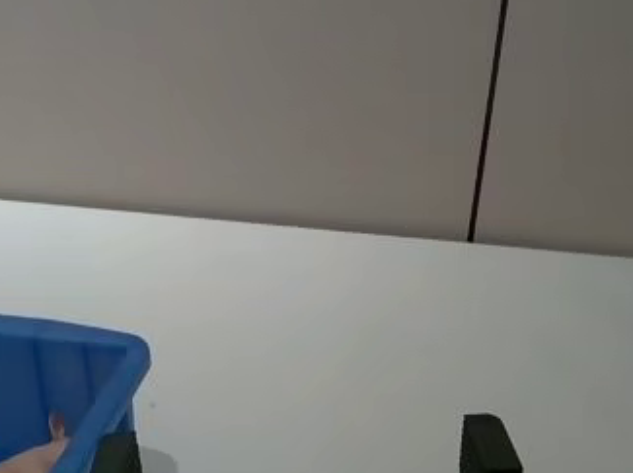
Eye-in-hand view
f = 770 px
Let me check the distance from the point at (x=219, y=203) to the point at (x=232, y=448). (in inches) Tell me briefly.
About 10.0 inches apart.
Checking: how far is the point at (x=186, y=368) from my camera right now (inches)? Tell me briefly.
Maybe 16.7 inches.
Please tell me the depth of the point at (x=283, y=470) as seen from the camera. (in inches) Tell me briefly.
Around 14.2 inches.
